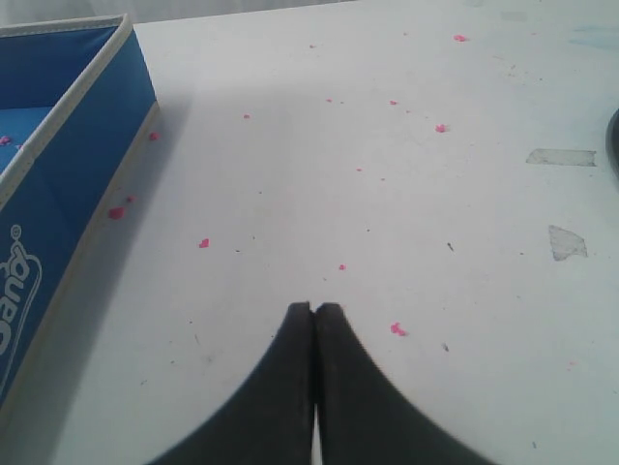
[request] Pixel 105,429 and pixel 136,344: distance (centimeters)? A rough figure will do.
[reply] Around 5 cm.
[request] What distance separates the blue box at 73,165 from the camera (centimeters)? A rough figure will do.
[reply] 33 cm, roughly.
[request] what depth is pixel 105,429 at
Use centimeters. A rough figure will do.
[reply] It's roughly 24 cm from the lens.
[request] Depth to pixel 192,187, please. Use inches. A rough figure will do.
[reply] The camera is 15 in from pixel 192,187.
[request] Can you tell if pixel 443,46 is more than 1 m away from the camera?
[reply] no
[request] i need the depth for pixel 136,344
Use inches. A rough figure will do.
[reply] Pixel 136,344 sits about 11 in away.
